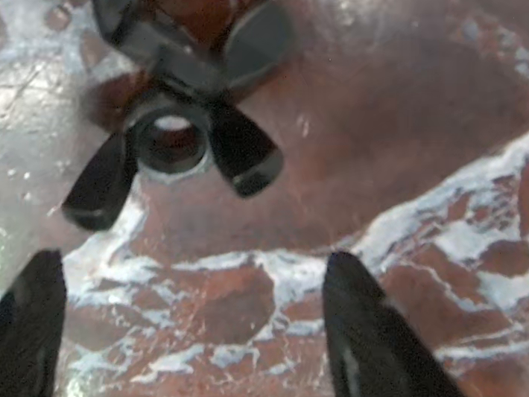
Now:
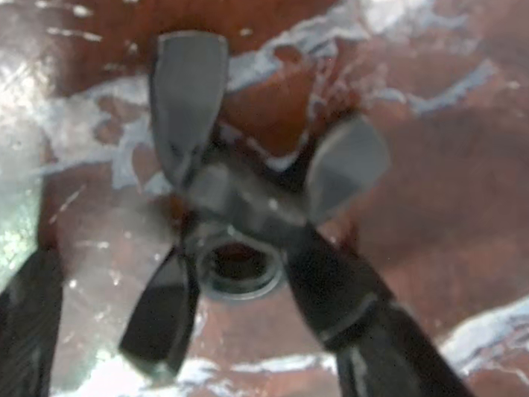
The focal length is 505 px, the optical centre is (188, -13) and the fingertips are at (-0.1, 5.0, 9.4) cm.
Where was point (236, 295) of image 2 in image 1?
[170, 175]
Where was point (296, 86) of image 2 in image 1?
out of view
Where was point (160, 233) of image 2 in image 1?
[103, 121]
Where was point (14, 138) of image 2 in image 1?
out of view
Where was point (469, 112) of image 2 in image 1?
[367, 2]
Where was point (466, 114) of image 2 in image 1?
[364, 4]
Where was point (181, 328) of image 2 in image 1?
[117, 181]
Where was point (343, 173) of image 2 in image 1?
[257, 47]
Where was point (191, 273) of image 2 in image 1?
[128, 145]
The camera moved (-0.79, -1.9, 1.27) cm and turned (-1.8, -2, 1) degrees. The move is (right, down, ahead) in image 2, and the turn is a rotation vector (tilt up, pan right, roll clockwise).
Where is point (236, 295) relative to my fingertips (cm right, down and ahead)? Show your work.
In image 1: (170, 175)
Lens distortion: small
With the camera's turn undone = (170, 175) rotated by (1.8, 2, -1) degrees = (191, 157)
Shift in y = 157 - 295 = -138 px
Pixels from centre = 157 - (-13) = 170 px
Depth = (focal length * move down - pixels from centre * move ahead) / shift = (505 * (-1.9) - 170 * 1.27) / (-138) = (-959.5 - 215.9) / (-138) = -1175.4 / (-138) = 8.5 cm
Right of the camera: about 0.8 cm
Down from the camera: about 4.9 cm
Offset = (right, down, depth) - fingertips = (0.8, 4.9, 8.5) - (-0.1, 5.0, 9.4) = (0.9, -0.1, -0.9) cm
Between the fingers? yes
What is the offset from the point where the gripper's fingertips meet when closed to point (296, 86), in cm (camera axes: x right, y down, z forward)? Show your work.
In image 1: out of view, so can't triangulate
Estimated depth: about 7.7 cm
Right of the camera = (x - centre x) * depth / focal length = (296 - 188) * 7.7 / 505 = 1.6 cm
Down from the camera = (y - centre y) * depth / focal length = (86 - (-13)) * 7.7 / 505 = 1.5 cm
Offset = (right, down, depth) - fingertips = (1.6, 1.5, 7.7) - (-0.1, 5.0, 9.4) = (1.7, -3.5, -1.7) cm
Between the fingers? no
